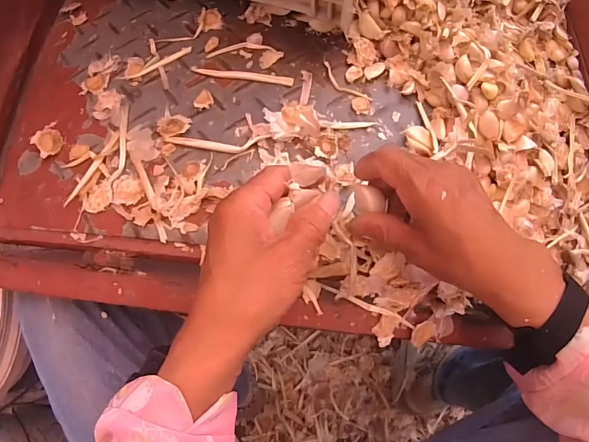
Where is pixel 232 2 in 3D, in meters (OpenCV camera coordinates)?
(-0.056, -0.231, 0.383)

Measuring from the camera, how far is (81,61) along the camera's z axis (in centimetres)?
34.7

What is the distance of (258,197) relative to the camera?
23.3 centimetres

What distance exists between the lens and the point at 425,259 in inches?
10.02

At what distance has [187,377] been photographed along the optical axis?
19.6cm

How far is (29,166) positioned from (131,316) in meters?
0.174

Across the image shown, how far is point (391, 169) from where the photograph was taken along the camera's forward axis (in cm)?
25.1

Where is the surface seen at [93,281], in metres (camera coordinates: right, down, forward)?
(-0.156, 0.044, 0.291)

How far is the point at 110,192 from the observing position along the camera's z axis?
30.7 centimetres

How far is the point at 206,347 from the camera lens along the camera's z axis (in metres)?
0.199

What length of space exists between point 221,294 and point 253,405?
18.81 inches

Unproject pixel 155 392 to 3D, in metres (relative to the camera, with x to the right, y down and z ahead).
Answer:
(-0.072, 0.089, 0.193)

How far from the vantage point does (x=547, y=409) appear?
23.7cm

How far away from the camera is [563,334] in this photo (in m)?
0.211

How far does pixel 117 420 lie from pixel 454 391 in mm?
499

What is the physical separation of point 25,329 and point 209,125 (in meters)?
0.250
